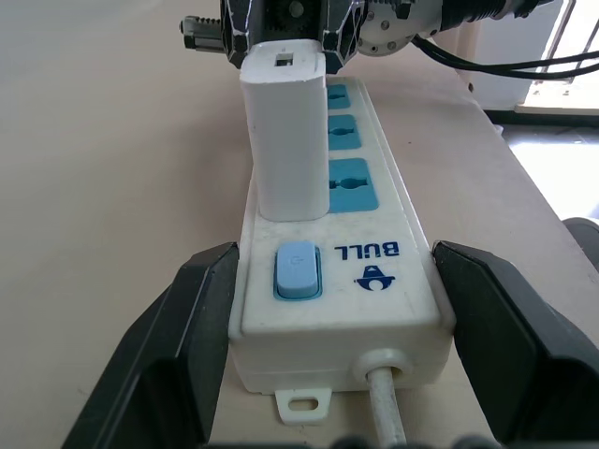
To pick up the blue switch, how wide is it across?
Answer:
~1.2 cm
From where this photo was taken, how far away is the charger?
Answer:
~10.2 cm
How far back from the lens is the strip?
Answer:
~10.8 cm
